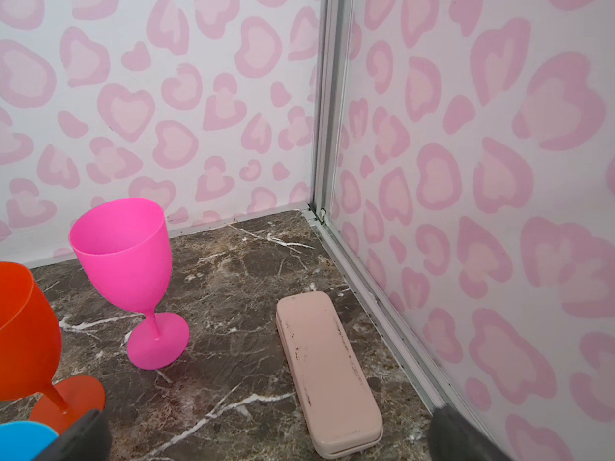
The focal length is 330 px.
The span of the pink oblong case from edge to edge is 6.9 cm.
